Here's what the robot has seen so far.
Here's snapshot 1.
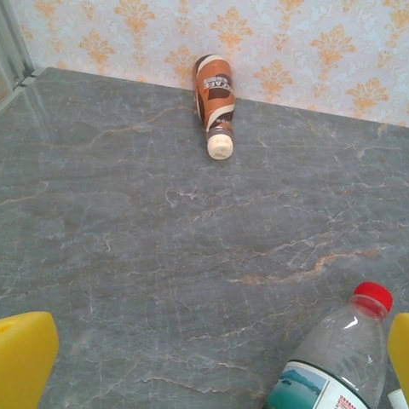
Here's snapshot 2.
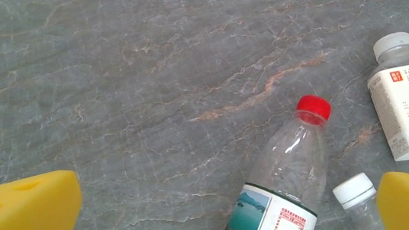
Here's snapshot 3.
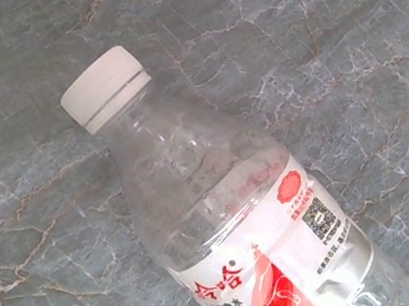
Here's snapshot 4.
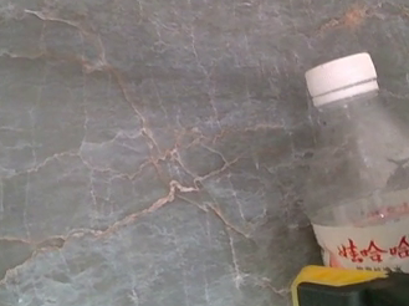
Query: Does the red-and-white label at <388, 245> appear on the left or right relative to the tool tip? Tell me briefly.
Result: Pretty sure it's right.
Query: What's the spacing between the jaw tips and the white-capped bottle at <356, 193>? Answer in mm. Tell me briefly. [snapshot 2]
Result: Around 195 mm to the white-capped bottle at <356, 193>.
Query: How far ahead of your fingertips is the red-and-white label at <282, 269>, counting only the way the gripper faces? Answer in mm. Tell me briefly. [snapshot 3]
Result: That'd be 54 mm.
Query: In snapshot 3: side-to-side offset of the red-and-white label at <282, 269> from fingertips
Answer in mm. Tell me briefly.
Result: About 27 mm right, I think.
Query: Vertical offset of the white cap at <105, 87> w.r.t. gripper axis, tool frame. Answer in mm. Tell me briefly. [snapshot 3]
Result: Should be 3 mm up.
